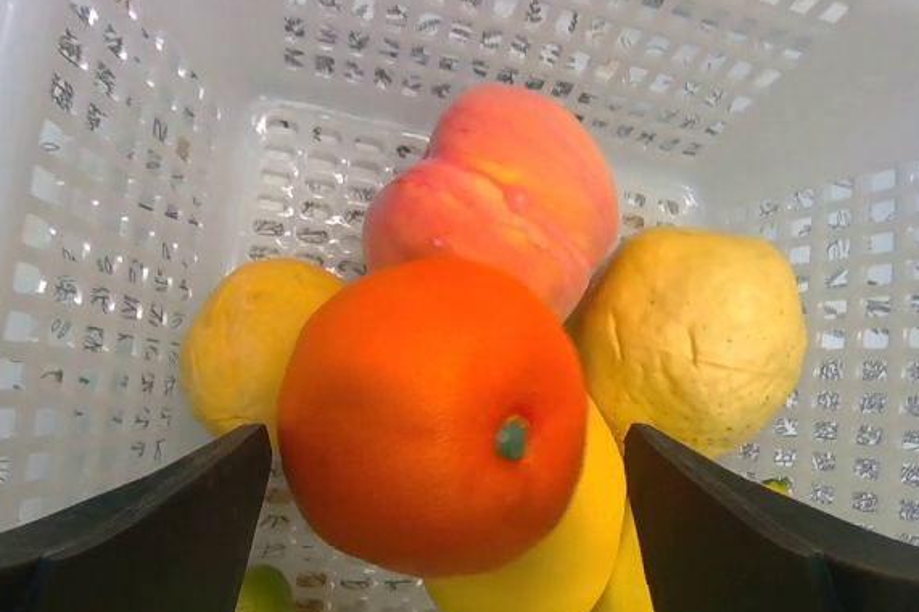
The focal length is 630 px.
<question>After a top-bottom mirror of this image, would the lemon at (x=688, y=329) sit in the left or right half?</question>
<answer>right</answer>
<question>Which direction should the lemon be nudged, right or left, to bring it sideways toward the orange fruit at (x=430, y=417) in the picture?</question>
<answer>left</answer>
